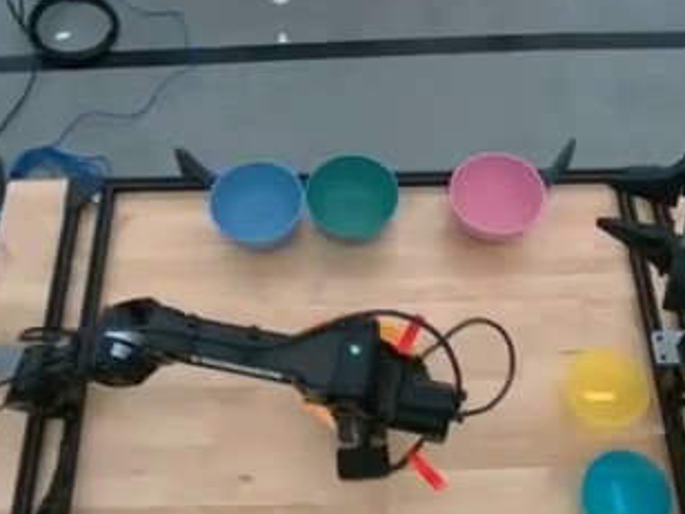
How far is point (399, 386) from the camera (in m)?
0.700
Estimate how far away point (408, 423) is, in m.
0.705
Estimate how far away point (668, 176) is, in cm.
68.0
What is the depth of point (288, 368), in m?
0.651
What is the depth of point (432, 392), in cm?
69.6
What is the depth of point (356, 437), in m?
0.829
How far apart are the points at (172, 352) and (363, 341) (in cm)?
17.8
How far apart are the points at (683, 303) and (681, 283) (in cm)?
3.2
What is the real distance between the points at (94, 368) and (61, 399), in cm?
23.3
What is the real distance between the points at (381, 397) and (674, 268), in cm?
29.1
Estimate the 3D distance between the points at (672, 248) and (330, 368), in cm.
32.9
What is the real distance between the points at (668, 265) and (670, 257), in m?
0.015
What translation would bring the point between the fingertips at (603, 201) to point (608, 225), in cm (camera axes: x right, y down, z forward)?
-0.2, 2.6, -1.9
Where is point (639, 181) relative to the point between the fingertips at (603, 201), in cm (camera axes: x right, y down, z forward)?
3.3, -1.9, -0.6
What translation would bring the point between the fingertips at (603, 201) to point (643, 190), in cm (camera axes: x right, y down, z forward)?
4.1, -1.2, 0.4
